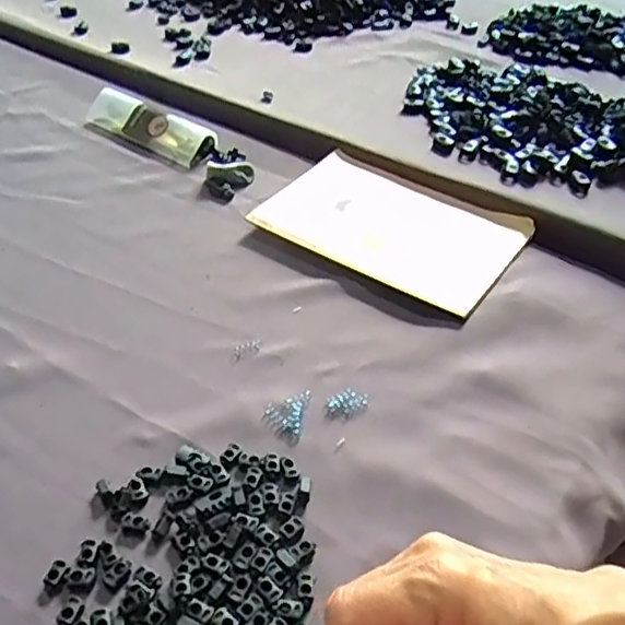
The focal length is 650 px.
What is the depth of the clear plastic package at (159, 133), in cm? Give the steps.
Endpoints: (93, 103), (210, 154)
Actual size ≈ 13.1 cm
Size in the image = √((210 − 93)² + (154 − 103)²) = 128 px
Distance = focal length × actual size / size in the image = 650 × 13.1 / 128 = 66.5 cm
